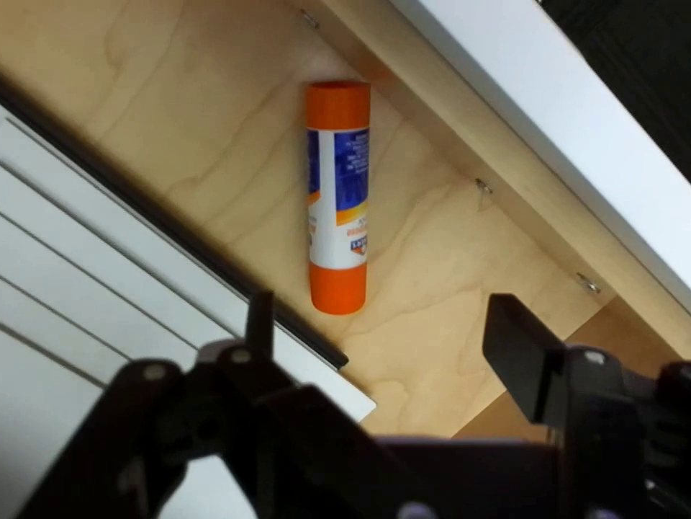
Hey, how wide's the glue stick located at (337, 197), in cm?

2.6 cm

